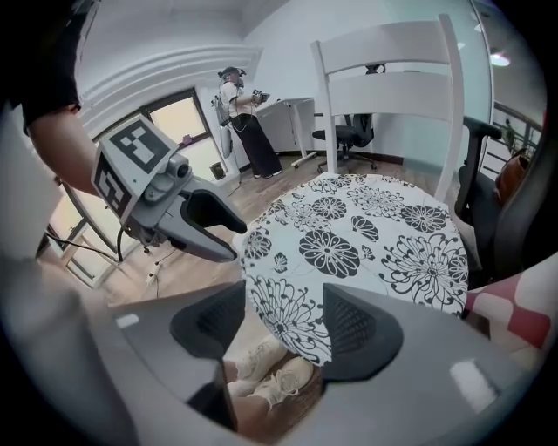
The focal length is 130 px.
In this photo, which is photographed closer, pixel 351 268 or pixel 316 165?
pixel 351 268

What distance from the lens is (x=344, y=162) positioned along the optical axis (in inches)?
60.26

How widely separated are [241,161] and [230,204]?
99.82 inches

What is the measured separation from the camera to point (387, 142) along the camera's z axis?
1.17 meters

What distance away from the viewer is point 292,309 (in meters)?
0.14

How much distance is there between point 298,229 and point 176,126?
2668mm

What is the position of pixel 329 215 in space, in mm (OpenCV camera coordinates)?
(96, -8, 271)

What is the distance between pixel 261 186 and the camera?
1.63m

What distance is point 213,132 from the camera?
1881 millimetres

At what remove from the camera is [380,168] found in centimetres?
124.8

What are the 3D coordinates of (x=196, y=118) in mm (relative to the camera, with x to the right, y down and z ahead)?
(-1506, -1745, 1661)

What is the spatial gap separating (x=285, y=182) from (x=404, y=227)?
1442 mm

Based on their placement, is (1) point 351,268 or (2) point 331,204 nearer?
(1) point 351,268

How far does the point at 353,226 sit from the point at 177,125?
2747mm

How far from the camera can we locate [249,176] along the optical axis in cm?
208.6

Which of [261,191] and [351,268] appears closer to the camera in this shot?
[351,268]

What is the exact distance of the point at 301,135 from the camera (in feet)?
5.55
